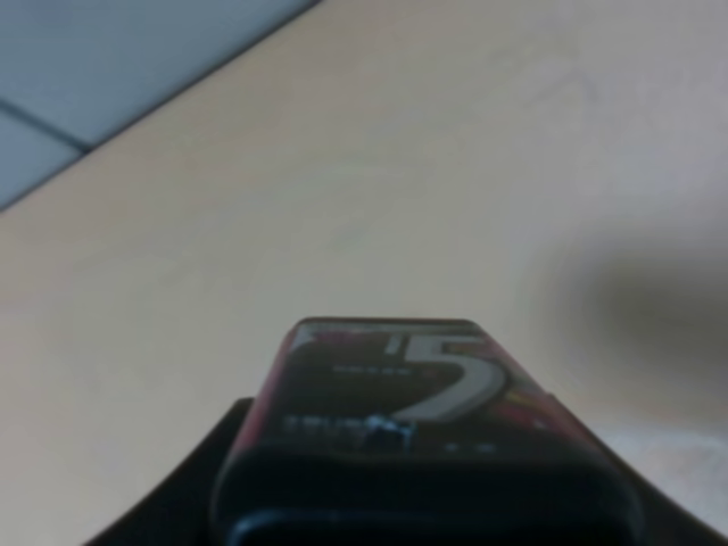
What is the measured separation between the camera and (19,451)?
1.164 ft

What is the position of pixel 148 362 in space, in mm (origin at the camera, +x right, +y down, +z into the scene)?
(-109, 47, 353)

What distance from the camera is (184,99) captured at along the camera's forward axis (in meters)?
0.37

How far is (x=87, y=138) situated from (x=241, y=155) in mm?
79

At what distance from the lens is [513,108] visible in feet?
1.15

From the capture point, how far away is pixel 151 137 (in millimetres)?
367

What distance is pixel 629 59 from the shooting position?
0.35m

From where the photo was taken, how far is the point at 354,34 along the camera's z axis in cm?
36.3

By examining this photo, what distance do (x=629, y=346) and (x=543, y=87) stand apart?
13.5 centimetres

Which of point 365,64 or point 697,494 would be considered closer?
point 697,494

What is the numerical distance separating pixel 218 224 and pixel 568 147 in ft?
0.59

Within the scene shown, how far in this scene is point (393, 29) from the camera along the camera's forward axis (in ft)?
1.18

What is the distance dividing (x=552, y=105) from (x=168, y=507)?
12.34 inches

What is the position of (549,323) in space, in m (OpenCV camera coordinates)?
(0.091, 0.027, 0.339)

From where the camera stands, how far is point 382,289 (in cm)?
34.8

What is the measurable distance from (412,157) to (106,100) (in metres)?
0.15

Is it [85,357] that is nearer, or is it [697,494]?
[697,494]

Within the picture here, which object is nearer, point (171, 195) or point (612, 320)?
point (612, 320)

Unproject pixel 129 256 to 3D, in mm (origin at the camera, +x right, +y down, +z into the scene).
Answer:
(-122, -7, 361)

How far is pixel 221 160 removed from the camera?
362 millimetres

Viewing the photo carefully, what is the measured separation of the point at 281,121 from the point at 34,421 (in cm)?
19.9
